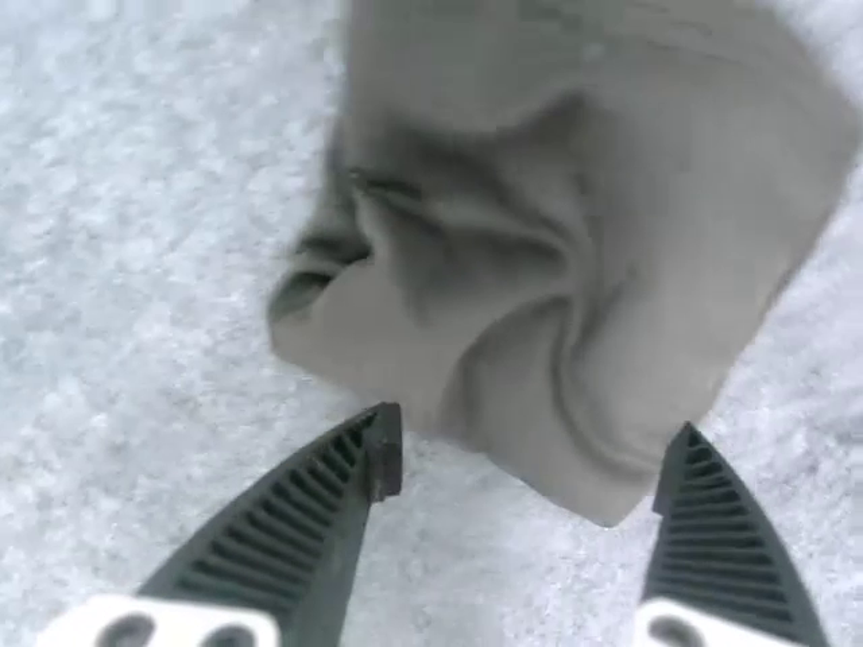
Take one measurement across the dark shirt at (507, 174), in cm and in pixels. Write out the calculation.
Physical size ≈ 15.7 cm
Opposite edges: (344, 88), (767, 311)
Size in the image = √((767 − 344)² + (311 − 88)²) = 478 px
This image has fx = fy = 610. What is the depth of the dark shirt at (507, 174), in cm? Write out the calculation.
Depth = focal length × physical size / size in the image = 610 × 15.7 / 478 = 20.0 cm
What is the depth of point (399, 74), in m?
0.184
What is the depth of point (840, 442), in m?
0.223
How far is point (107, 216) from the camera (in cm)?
20.5
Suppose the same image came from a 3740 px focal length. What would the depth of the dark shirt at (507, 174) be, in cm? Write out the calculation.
Depth = focal length × physical size / size in the image = 3740 × 15.7 / 478 = 122.8 cm
